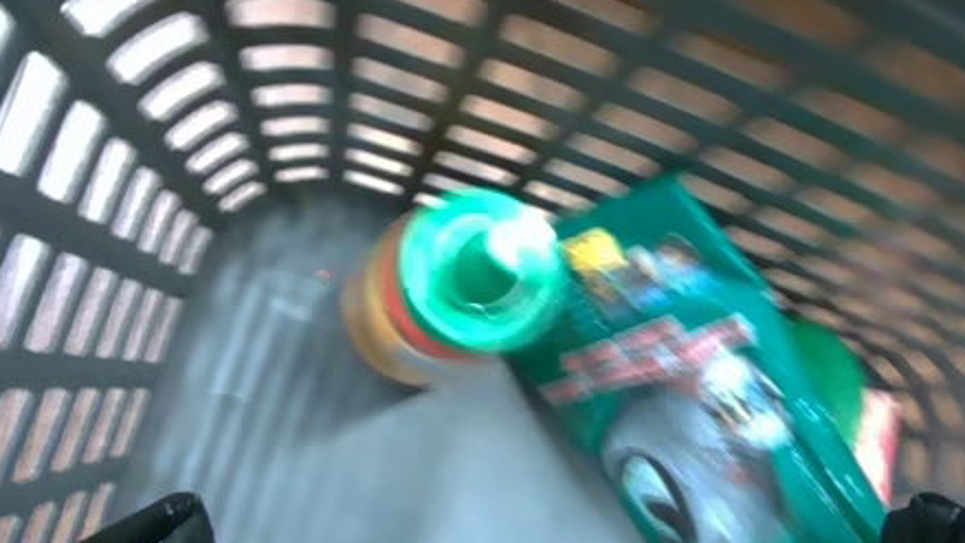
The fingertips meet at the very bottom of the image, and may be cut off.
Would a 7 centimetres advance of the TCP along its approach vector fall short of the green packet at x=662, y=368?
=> yes
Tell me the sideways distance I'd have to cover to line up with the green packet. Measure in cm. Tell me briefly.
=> Approximately 3.9 centimetres right.
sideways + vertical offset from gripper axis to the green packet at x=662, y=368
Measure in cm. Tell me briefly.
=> It's 3.9 centimetres right and 7.7 centimetres down.
